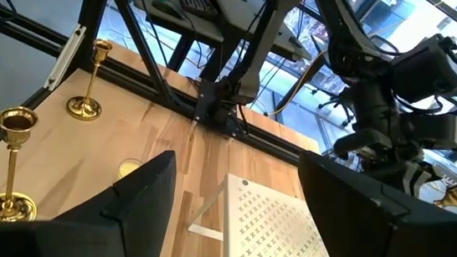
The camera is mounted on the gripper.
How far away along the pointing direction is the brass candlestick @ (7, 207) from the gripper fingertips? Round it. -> approx. 19 centimetres
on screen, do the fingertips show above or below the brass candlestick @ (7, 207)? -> above
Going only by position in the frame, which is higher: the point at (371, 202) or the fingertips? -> the fingertips
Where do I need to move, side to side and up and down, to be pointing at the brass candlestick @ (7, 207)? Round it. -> left 28 centimetres, down 18 centimetres
